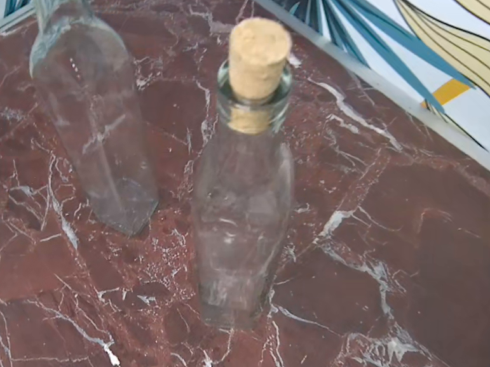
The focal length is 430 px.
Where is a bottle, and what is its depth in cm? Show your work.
Position in the image: (82, 72)
Endpoints: (32, 77), (120, 39)
Span in the image = √((120 − 32)² + (77 − 39)²) = 96 px
Actual span ≈ 6.0 cm
Depth = focal length × actual span ÷ span in the image = 430 × 6.0 ÷ 96 = 26.9 cm
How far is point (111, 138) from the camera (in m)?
0.32
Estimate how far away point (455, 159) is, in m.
0.45
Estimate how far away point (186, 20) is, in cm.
56.4
